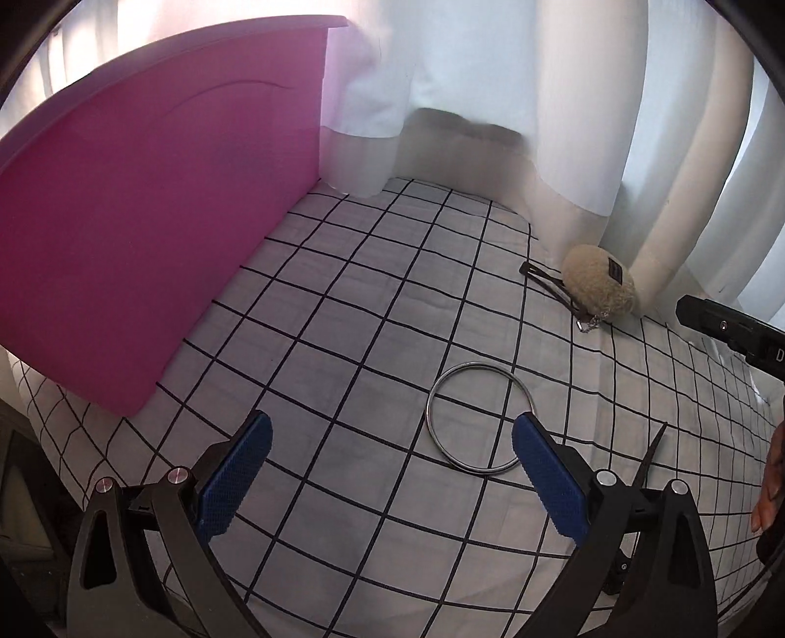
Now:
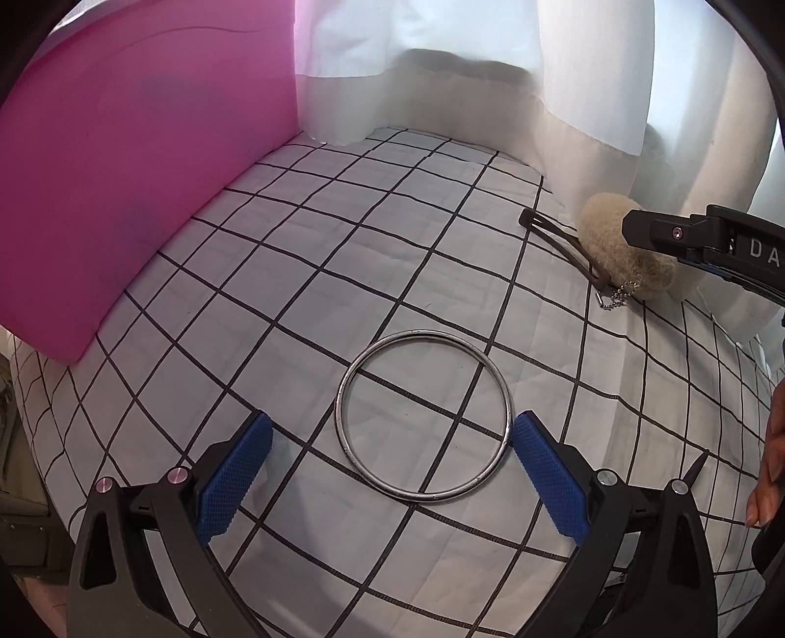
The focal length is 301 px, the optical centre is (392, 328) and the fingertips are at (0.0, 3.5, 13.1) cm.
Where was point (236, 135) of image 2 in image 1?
[276, 188]
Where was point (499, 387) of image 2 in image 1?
[525, 395]
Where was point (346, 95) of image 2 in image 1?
[371, 154]
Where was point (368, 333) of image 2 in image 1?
[435, 367]
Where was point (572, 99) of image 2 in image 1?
[563, 172]
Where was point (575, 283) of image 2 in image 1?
[562, 315]
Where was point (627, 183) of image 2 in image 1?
[599, 235]
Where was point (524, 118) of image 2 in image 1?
[516, 175]
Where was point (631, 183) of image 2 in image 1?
[601, 234]
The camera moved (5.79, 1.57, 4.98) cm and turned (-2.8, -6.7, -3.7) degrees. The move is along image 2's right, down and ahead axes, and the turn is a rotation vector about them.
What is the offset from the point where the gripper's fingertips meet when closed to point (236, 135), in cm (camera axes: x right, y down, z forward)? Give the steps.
In image 1: (276, 188)
Lens distortion: too large to triangulate
Depth ≈ 17.6 cm
Right of the camera ≈ -12.2 cm
Down from the camera ≈ -15.1 cm
From the fingertips = (right, down, depth) - fingertips = (-12.2, -15.1, 17.6) - (0.0, 3.5, 13.1) = (-12.2, -18.6, 4.5) cm
Would the fingertips close on that exact spot? no
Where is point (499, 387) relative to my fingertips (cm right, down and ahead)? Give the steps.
In image 1: (525, 395)
Lens distortion: too large to triangulate
Depth ≈ 12.1 cm
Right of the camera ≈ 4.6 cm
Down from the camera ≈ 2.5 cm
From the fingertips = (right, down, depth) - fingertips = (4.6, 2.5, 12.1) - (0.0, 3.5, 13.1) = (4.6, -1.0, -1.0) cm
Would the fingertips close on that exact spot? maybe
